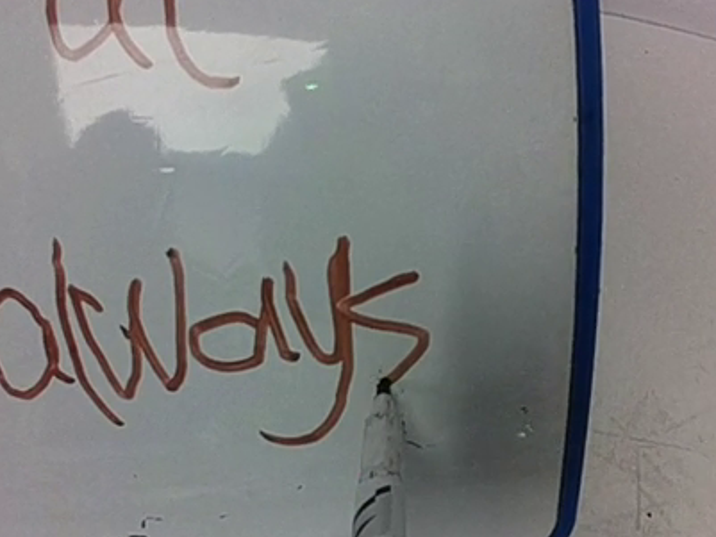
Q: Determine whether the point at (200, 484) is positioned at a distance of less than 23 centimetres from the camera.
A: yes
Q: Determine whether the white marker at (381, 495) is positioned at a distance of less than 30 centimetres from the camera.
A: yes
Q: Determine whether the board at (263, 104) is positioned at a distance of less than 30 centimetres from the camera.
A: yes
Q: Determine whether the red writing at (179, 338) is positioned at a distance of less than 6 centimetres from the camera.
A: no
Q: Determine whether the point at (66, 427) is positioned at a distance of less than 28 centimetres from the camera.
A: yes
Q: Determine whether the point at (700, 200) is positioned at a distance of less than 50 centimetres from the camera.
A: yes
